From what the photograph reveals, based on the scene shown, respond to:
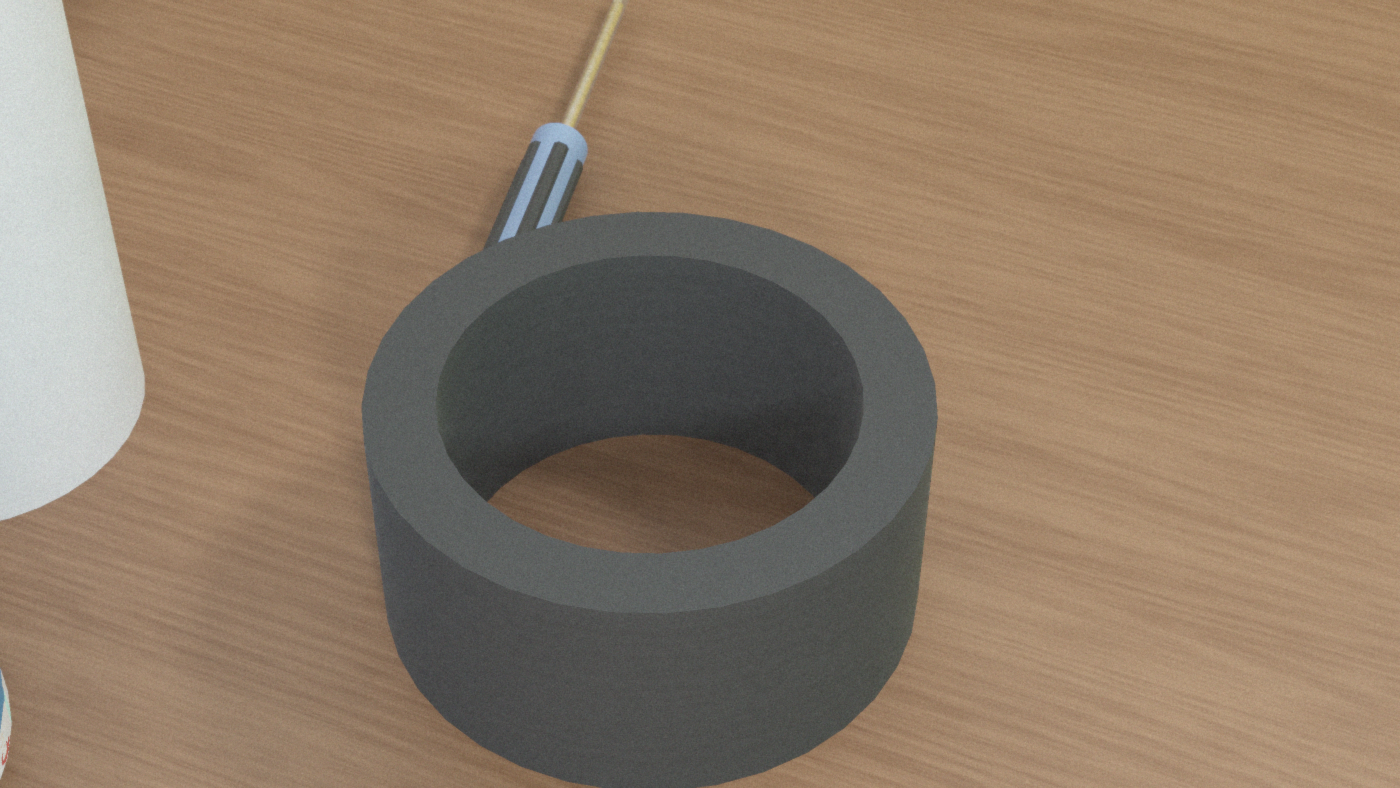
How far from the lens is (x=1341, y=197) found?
527mm

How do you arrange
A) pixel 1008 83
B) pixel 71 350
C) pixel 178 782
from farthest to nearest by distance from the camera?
pixel 1008 83 > pixel 71 350 > pixel 178 782

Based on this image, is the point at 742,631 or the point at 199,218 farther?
the point at 199,218

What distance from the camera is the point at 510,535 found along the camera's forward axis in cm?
38.5

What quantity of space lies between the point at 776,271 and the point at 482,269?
0.06 m

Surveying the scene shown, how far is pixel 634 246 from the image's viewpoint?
0.44 metres

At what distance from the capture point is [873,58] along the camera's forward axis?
0.56 meters

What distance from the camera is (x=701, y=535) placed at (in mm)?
450

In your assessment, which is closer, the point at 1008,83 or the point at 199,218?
the point at 199,218

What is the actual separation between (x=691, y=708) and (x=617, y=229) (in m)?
0.10

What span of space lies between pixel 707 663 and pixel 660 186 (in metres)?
0.17

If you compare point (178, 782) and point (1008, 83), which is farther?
point (1008, 83)

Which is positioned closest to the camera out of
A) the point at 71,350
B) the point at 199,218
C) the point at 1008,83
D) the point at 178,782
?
the point at 178,782

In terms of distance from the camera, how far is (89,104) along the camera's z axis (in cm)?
54.9

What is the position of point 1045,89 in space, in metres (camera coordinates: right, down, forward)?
(0.083, -0.073, 0.556)

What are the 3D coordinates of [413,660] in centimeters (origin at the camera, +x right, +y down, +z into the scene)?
(-5.2, 4.8, 41.7)

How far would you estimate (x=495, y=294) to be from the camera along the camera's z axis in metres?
0.43

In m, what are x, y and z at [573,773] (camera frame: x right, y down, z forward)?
(-0.022, 0.067, 0.405)

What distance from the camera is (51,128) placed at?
0.41 m

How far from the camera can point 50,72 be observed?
0.41 metres

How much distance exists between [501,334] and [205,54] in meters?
0.17

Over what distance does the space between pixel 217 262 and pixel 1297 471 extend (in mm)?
235

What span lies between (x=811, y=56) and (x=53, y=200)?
211 mm
